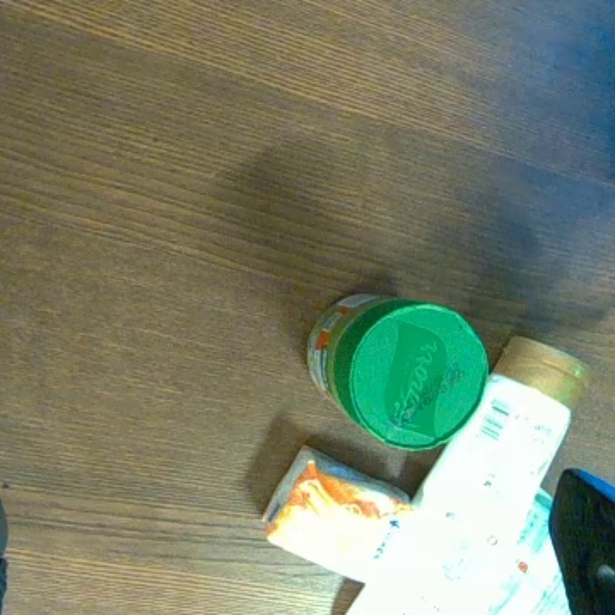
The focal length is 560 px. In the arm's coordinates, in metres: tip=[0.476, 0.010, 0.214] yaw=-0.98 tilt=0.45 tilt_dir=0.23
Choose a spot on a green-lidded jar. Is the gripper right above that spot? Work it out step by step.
Green-lidded jar: at (395, 351)
Spot straight below the gripper: (212, 354)
Error right in the image ≈ 0.075 m
Error up in the image ≈ 0.011 m
Image right, in the arm's axes = (cos(yaw), sin(yaw)) = (cos(-0.98), sin(-0.98)) = (0.557, -0.830)
Image up, in the arm's axes = (-sin(yaw), cos(yaw)) = (0.830, 0.557)
Move = error right × image right + error up × image up = 0.075 × (0.557, -0.830) + 0.011 × (0.830, 0.557) = (0.051, -0.056) m
New position = tip + move = (0.476, 0.010) + (0.051, -0.056) = (0.527, -0.046) m
Length of the move = √(0.051² + (-0.056)²) = 0.076 m
Lined up (within 0.02 m)? 0.076 ≥ 0.02, so no
